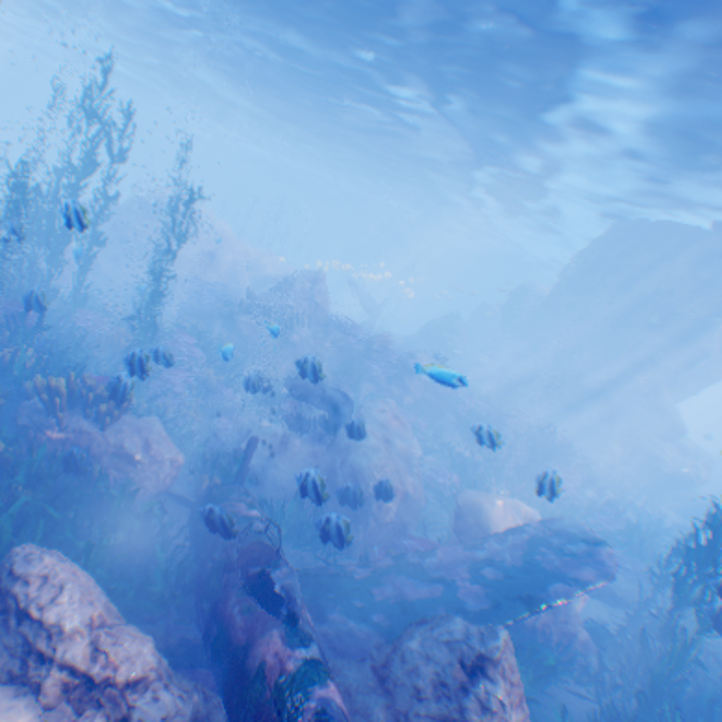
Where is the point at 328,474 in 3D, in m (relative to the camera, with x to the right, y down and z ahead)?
(-0.84, 2.63, 14.09)

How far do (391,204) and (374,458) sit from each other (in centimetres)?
5397

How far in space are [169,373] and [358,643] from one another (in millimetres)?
10861

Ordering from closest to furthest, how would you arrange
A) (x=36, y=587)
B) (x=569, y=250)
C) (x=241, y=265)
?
(x=36, y=587) < (x=241, y=265) < (x=569, y=250)

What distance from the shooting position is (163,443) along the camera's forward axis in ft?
38.3

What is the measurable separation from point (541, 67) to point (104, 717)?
60.5 feet

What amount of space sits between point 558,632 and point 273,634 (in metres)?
7.88

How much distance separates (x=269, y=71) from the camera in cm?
2797

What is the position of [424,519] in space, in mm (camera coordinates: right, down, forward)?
(1681, 4413, 17358)

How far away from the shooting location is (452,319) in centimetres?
3656

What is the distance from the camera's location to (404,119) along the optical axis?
28.1 m

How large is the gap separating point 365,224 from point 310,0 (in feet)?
161

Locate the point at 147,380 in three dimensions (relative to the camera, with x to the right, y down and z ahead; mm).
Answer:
(-5839, 497, 15481)

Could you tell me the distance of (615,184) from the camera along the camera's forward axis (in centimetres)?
2667

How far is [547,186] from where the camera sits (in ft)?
103

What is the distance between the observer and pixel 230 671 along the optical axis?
21.0ft

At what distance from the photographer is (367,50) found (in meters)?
20.8

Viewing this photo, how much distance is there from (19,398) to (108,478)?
2902 millimetres

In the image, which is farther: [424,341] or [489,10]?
[424,341]

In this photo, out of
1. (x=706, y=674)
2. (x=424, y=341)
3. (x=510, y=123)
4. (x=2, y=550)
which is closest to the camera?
(x=2, y=550)

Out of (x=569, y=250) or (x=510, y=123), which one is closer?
(x=510, y=123)

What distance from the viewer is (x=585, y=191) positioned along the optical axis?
1169 inches

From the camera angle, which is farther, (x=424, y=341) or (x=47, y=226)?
(x=424, y=341)
